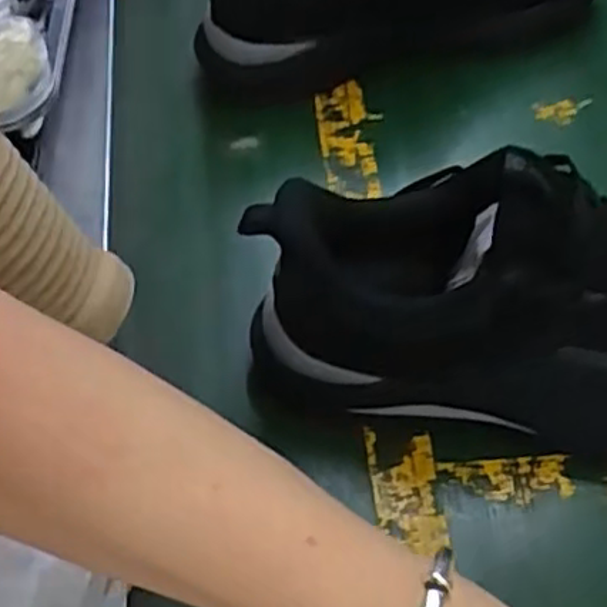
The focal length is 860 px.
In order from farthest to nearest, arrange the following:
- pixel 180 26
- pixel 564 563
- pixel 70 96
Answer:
pixel 180 26, pixel 70 96, pixel 564 563

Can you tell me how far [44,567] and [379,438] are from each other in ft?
0.74

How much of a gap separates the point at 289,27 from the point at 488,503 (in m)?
0.37

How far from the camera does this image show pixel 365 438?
0.51 metres

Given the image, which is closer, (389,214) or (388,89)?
(389,214)

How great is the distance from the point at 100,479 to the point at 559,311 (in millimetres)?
274

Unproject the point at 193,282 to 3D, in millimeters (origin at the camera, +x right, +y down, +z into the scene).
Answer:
(-83, -14, 646)

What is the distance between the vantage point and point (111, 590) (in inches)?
15.26

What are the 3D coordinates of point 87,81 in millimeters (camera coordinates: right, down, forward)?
(-175, -176, 713)

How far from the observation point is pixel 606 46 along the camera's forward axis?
26.71 inches

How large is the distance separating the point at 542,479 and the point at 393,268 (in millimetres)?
149

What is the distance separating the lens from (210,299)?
64.4 centimetres

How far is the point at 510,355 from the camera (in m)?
0.45

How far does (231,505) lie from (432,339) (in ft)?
0.80

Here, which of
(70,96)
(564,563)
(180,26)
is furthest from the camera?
(180,26)

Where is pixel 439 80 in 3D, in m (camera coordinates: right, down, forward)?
(0.099, -0.162, 0.672)

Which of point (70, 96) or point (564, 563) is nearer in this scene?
point (564, 563)

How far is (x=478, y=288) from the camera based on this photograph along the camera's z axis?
16.94 inches

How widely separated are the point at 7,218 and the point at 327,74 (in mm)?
330

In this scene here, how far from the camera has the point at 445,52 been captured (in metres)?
0.67

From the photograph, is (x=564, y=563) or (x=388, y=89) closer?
(x=564, y=563)

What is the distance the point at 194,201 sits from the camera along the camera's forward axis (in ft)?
2.11

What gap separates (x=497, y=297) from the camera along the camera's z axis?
16.85 inches
